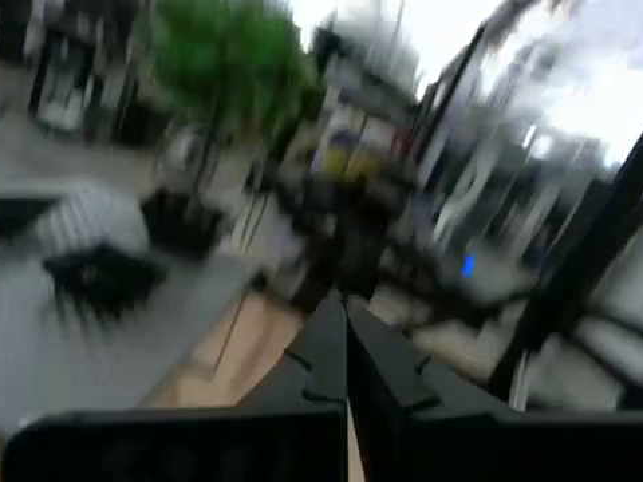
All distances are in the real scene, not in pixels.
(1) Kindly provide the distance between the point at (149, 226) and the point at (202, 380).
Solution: The vector from the point at (149, 226) to the point at (202, 380) has a length of 202 millimeters.
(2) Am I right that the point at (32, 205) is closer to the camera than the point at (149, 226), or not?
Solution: Yes
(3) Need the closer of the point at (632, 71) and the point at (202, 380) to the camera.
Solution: Comparing how far the point at (632, 71) and the point at (202, 380) are from the camera, the nearer is the point at (202, 380).
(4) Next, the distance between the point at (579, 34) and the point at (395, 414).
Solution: From the point at (579, 34) to the point at (395, 414) it is 3625 millimeters.
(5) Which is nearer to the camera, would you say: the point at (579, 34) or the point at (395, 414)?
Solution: The point at (579, 34) and the point at (395, 414) differ in depth, and the closer of them is the point at (395, 414).
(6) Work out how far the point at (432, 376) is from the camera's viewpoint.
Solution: The point at (432, 376) lies at roughly 68 millimeters from the camera.
